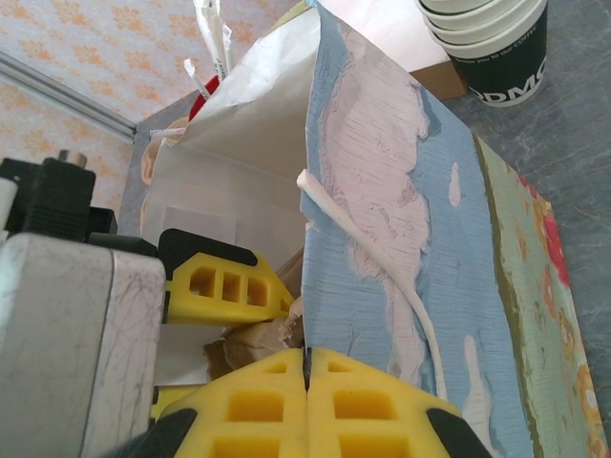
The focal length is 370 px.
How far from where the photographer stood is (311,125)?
0.372ft

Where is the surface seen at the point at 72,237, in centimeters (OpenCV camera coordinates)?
(-4.0, 0.2, 6.2)

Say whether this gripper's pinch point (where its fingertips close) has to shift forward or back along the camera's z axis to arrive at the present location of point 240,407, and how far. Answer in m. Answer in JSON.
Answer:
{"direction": "back", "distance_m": 0.023}

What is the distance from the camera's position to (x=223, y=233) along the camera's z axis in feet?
0.71

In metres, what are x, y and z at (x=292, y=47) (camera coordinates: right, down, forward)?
(-0.007, -0.070, 0.145)

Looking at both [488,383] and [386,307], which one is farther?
[488,383]

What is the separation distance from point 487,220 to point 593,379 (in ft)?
0.63

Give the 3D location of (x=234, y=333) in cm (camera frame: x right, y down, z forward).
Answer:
(-3.0, 4.4, 15.2)

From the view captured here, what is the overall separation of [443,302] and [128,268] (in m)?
0.11

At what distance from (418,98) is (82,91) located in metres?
0.88

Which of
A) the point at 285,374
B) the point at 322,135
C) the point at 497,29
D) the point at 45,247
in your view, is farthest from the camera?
the point at 497,29

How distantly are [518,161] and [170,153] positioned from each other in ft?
0.99

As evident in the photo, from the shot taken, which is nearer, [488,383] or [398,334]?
[398,334]

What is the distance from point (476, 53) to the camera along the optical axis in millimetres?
291

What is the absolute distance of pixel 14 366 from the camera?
48mm

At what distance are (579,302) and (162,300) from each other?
1.065 feet

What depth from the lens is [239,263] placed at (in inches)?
5.59

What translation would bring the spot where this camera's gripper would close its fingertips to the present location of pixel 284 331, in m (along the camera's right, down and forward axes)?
(-0.009, 0.002, 0.037)

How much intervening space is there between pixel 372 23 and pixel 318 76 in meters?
0.39

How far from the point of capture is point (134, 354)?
5.9 cm

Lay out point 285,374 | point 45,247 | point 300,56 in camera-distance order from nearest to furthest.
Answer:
1. point 45,247
2. point 285,374
3. point 300,56

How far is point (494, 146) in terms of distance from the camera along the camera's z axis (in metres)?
0.36

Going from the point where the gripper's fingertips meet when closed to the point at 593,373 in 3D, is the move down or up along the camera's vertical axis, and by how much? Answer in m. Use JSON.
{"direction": "down", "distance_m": 0.072}

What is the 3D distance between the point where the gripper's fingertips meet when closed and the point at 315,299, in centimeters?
1.7

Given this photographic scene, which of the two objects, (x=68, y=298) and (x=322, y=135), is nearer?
(x=68, y=298)

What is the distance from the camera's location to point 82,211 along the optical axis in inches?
2.54

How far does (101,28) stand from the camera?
25.47 inches
